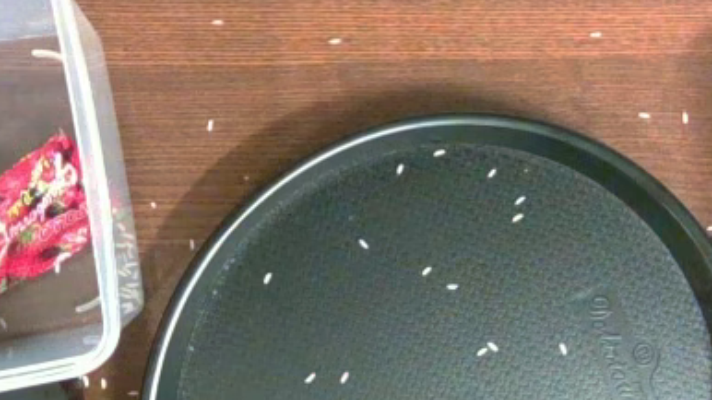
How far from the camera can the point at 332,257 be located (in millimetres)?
344

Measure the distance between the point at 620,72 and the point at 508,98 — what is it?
0.075 m

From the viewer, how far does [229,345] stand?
335 millimetres

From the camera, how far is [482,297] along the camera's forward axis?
35.3cm

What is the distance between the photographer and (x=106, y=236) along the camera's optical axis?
24.3cm

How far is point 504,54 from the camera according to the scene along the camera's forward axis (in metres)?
0.368

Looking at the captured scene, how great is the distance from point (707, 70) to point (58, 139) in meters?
0.391

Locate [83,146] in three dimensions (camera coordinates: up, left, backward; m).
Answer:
(0.021, 0.108, -0.242)

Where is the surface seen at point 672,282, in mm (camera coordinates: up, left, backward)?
(-52, -197, -366)

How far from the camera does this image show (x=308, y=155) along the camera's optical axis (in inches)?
13.01

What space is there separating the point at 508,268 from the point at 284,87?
0.169 m

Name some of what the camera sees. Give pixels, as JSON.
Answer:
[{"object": "clear tub", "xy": [93, 126]}]

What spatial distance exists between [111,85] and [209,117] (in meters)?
0.056

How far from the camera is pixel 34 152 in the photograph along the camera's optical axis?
0.334 meters

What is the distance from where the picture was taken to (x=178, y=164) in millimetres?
345

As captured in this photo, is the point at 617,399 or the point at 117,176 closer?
the point at 117,176

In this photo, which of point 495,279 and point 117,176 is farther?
point 495,279
